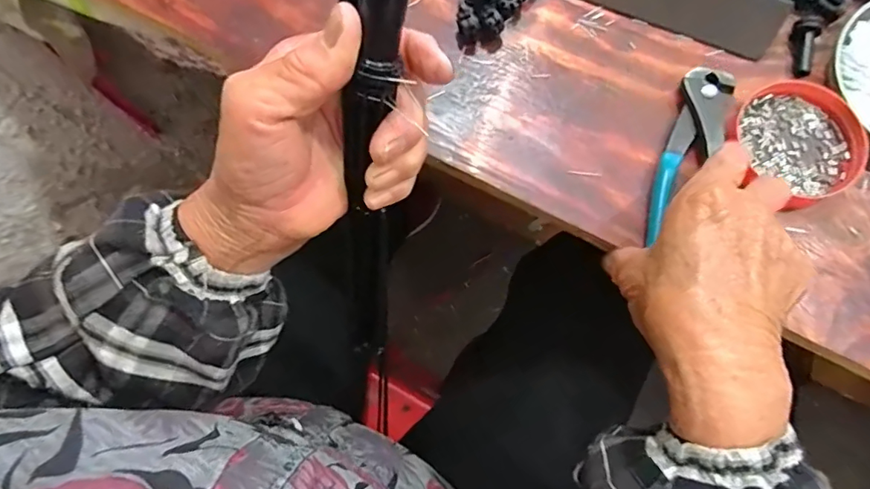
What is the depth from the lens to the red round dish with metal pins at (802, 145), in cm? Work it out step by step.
Edge pixels: (771, 83), (827, 197)
Actual size parallel to the image plane ≈ 8.3 cm
Size in pixels = sqrt((827 - 771)^2 + (197 - 83)^2) = 127 px
Focal length ≈ 510 px
Depth = focal length * actual size / size in pixels = 510 * 8.3 / 127 = 33.3 cm
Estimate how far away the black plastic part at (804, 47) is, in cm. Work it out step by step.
Edge pixels: (813, 16), (795, 77)
Actual size parallel to the image plane ≈ 4.4 cm
Size in pixels = sqrt((813 - 795)^2 + (77 - 16)^2) = 64 px
Depth = focal length * actual size / size in pixels = 510 * 4.4 / 64 = 35.1 cm
